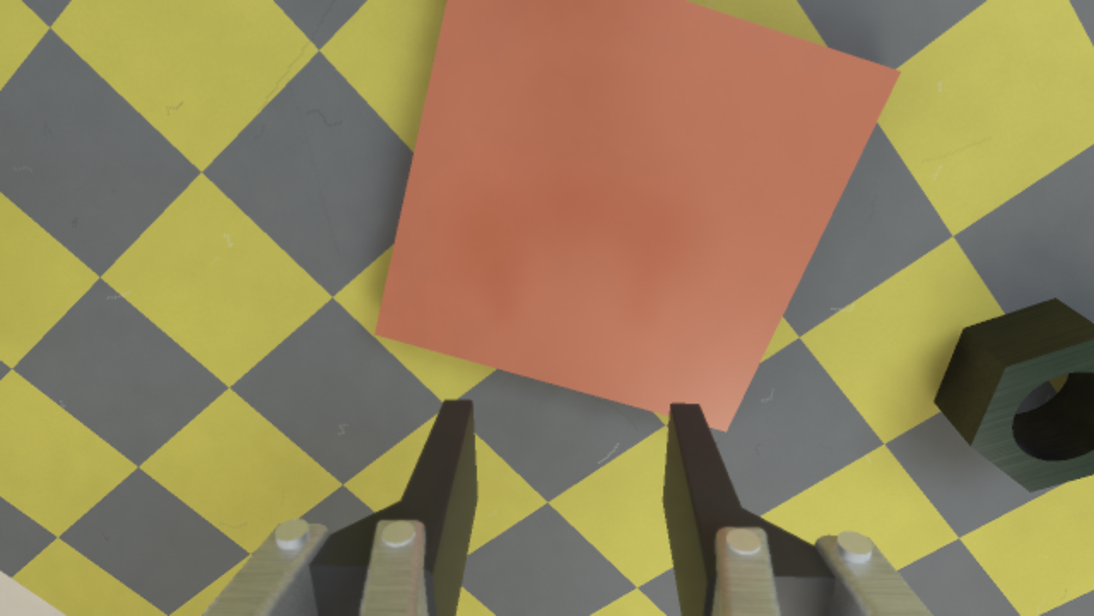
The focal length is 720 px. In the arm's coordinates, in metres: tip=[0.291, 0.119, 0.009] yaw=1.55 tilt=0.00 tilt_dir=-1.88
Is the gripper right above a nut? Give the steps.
Nut: at (1007, 373)
Spot straight below the gripper: (572, 353)
Gap right in the picture ≈ 0.101 m
Gap up in the picture ≈ 0.002 m
Picture right, in the arm's axes = (cos(yaw), sin(yaw)) = (cos(1.55), sin(1.55)) = (0.021, 1.000)
Picture up, in the arm's axes = (-sin(yaw), cos(yaw)) = (-1.000, 0.021)
Move = gap right · picture right + gap up · picture up = 0.101 · (0.021, 1.000) + 0.002 · (-1.000, 0.021) = (0.000, 0.101) m
Target = tip + move = (0.291, 0.119) + (0.000, 0.101) = (0.291, 0.220) m
Distance to move = √(0.000² + 0.101²) = 0.101 m
Lined up (within 0.02 m)? 0.101 ≥ 0.02, so no
